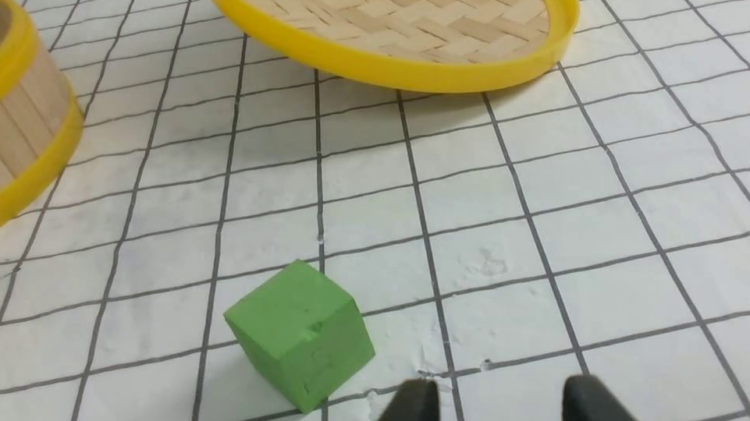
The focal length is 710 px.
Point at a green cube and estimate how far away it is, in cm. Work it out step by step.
Position in the image: (296, 323)
Edge pixels: (262, 284), (345, 380)
Span in pixels = √((345 - 262)² + (380 - 284)²) = 127 px
True span ≈ 4.7 cm
Depth = focal length · true span / span in pixels = 710 · 4.7 / 127 = 26.3 cm
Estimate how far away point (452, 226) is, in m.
0.326
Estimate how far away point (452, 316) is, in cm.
28.6
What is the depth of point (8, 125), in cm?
36.5
